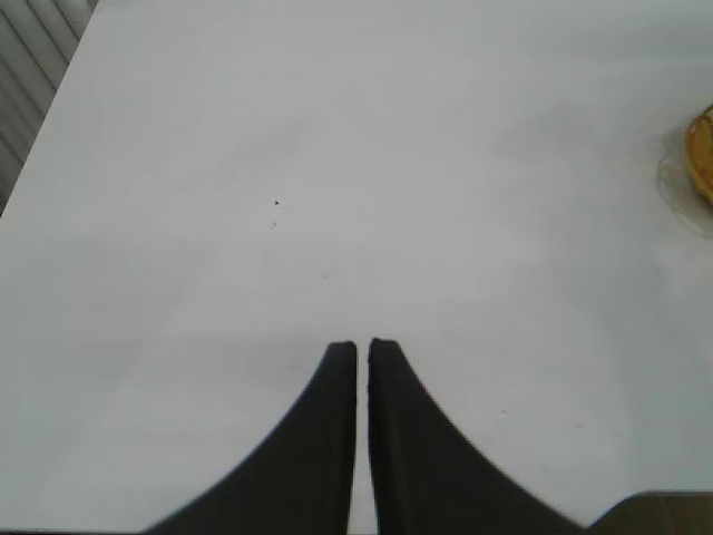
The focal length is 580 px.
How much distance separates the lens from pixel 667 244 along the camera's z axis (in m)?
0.384

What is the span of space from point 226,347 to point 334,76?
24.7 cm

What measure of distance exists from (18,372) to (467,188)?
1.006 feet

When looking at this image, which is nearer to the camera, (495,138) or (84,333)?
(84,333)

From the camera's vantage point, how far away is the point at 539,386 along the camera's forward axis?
13.03 inches

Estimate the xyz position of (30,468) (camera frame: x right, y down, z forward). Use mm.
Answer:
(-177, 115, 309)

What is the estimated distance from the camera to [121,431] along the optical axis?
1.045 ft

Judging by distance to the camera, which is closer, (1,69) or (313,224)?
(313,224)

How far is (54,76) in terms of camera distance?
1.762 feet

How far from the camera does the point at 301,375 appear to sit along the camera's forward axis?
335 millimetres

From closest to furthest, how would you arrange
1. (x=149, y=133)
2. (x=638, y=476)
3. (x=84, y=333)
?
1. (x=638, y=476)
2. (x=84, y=333)
3. (x=149, y=133)

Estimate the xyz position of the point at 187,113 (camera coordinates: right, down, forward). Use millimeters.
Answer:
(-138, -109, 452)

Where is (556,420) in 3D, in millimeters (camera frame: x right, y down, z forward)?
(107, 93, 320)

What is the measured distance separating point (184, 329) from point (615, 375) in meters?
0.256

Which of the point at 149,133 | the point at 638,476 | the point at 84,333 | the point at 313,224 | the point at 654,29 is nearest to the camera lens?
the point at 638,476

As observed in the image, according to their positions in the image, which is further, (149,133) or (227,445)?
(149,133)

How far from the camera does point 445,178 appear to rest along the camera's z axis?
0.415 metres

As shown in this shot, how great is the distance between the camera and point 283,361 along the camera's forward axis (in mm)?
340

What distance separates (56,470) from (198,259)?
0.143m

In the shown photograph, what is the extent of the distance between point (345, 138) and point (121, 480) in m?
0.270

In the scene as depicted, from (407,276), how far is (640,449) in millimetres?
162

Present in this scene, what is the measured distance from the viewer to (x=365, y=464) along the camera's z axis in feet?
0.385

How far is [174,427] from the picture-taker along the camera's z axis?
32.0 cm
